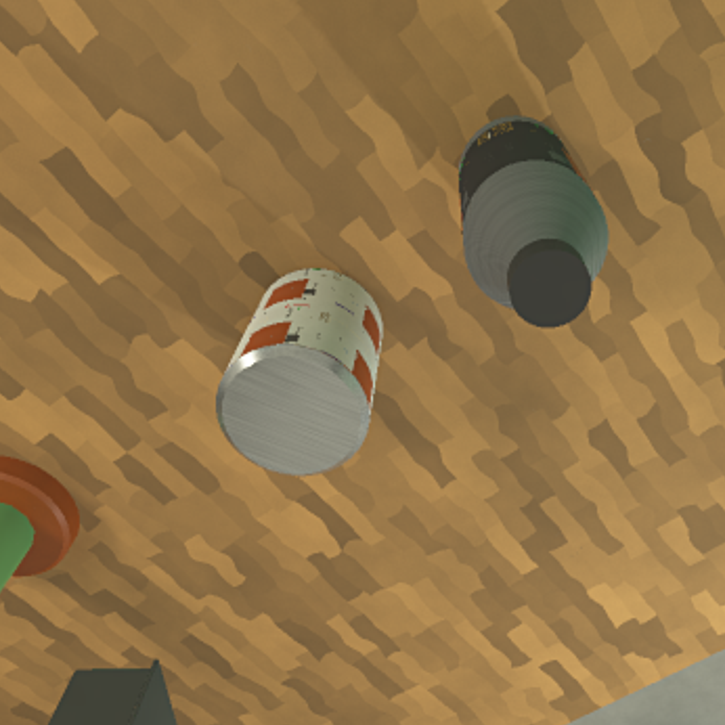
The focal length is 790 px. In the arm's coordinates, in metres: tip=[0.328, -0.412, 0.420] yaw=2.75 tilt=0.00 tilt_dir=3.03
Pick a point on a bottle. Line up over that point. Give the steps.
Bottle: pixel (529, 221)
Spot straight below the gripper: (462, 146)
Error right in the picture ≈ 0.022 m
Error up in the picture ≈ 0.002 m
Picture right, in the arm's axes = (cos(yaw), sin(yaw)) = (cos(2.75), sin(2.75)) = (-0.924, 0.382)
Picture up, in the arm's axes = (-sin(yaw), cos(yaw)) = (-0.382, -0.924)
Move = error right * picture right + error up * picture up = 0.022 * (-0.924, 0.382) + 0.002 * (-0.382, -0.924) = (-0.021, 0.007) m
Goal = tip + move = (0.328, -0.412) + (-0.021, 0.007) = (0.307, -0.405) m
Distance to move = sqrt((-0.021)^2 + 0.007^2) = 0.022 m
Already lined up (within 0.02 m)? 0.022 >= 0.02, so no
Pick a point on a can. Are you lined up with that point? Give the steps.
Can: pixel (302, 376)
Spot straight below the gripper: (462, 146)
Error right in the picture ≈ -0.077 m
Error up in the picture ≈ -0.080 m
Picture right, in the arm's axes = (cos(yaw), sin(yaw)) = (cos(2.75), sin(2.75)) = (-0.924, 0.382)
Picture up, in the arm's axes = (-sin(yaw), cos(yaw)) = (-0.382, -0.924)
Move = error right * picture right + error up * picture up = -0.077 * (-0.924, 0.382) + (-0.080) * (-0.382, -0.924) = (0.102, 0.045) m
Goal = tip + move = (0.328, -0.412) + (0.102, 0.045) = (0.430, -0.367) m
Distance to move = sqrt(0.102^2 + 0.045^2) = 0.111 m
Lined up (within 0.02 m)? 0.111 >= 0.02, so no
